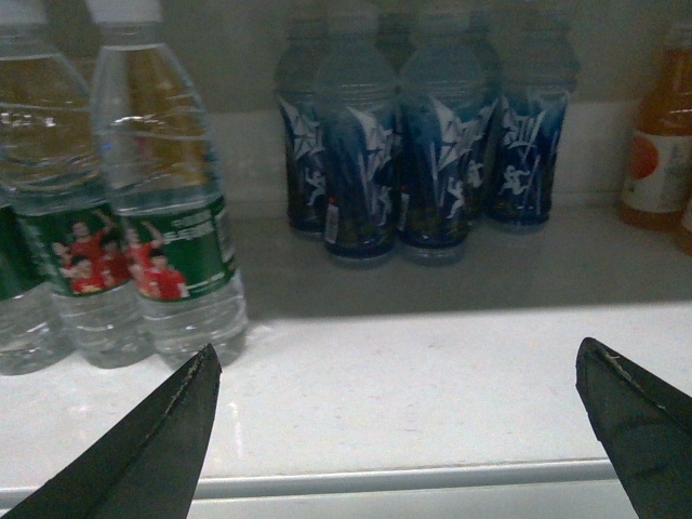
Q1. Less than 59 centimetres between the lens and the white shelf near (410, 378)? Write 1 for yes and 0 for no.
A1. 1

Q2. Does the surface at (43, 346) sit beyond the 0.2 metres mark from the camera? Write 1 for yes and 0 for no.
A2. 1

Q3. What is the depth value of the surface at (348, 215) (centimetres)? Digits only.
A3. 38.7

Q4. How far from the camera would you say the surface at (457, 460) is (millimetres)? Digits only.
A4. 231

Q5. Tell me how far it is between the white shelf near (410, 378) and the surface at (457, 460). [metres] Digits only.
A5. 0.063

